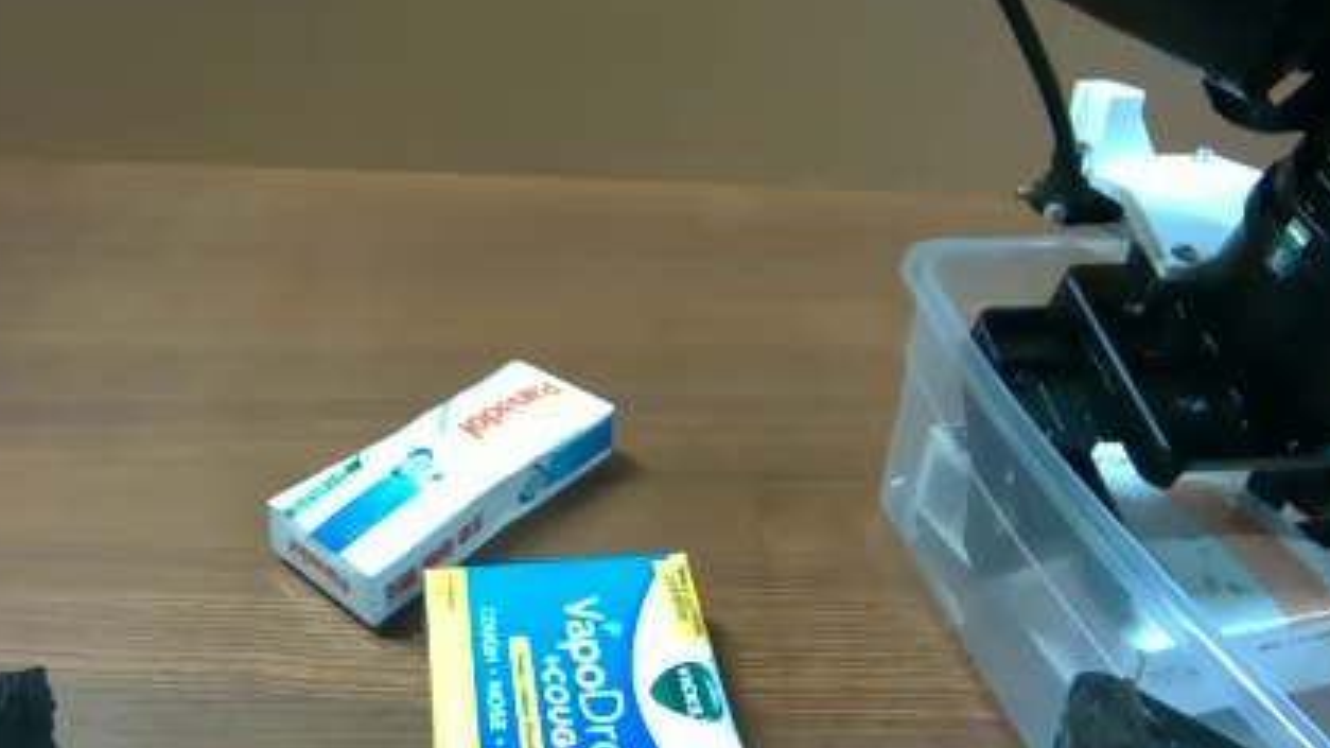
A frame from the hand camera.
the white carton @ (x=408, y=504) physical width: 47 millimetres
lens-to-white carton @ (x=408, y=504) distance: 328 millimetres
